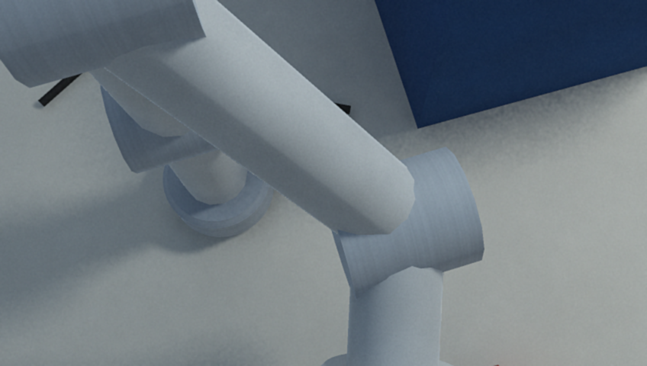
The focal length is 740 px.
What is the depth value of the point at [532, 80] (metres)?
0.520

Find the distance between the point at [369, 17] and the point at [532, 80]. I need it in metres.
0.137

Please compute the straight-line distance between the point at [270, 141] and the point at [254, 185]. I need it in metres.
0.230

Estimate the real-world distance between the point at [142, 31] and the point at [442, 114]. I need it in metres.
0.334

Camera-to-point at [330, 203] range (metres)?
0.306

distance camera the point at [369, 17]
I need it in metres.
0.578

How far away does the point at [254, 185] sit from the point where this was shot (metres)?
0.505

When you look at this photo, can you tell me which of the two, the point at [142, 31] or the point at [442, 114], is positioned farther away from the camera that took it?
point at [442, 114]

